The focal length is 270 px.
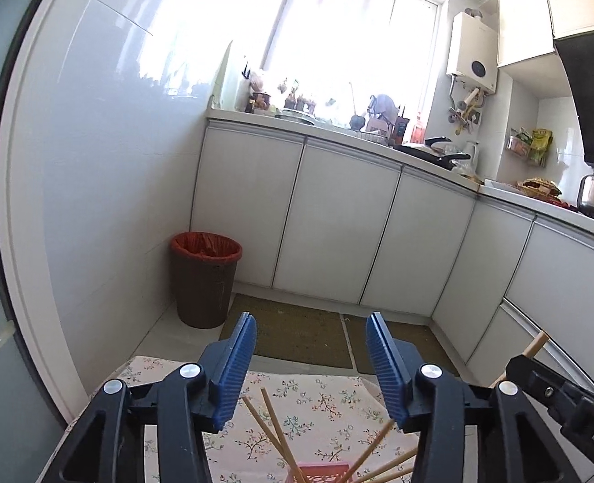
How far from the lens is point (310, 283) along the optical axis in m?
1.175

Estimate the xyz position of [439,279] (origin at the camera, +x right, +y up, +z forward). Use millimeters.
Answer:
(674, -175, 1152)

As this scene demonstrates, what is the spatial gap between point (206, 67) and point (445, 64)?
4.878 feet

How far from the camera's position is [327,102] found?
1497 mm

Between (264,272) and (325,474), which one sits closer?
(325,474)

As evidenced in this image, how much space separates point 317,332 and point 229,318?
363mm

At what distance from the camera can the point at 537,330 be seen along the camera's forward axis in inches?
21.85

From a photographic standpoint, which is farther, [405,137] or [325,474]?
[405,137]

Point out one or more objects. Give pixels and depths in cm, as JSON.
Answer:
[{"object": "red liner", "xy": [205, 246], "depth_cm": 103.3}, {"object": "floral tablecloth", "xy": [313, 410], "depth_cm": 40.3}]

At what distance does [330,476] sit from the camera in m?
0.230

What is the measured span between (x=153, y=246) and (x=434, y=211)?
3.584 ft

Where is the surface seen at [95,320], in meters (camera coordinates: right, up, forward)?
(-0.489, -0.181, 0.499)

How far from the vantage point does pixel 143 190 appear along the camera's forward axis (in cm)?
65.9

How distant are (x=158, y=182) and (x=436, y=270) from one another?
46.47 inches

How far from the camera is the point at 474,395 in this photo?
0.060m

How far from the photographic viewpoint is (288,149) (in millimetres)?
997

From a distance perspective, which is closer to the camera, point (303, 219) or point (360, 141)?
point (360, 141)

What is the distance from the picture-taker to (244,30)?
94.4cm
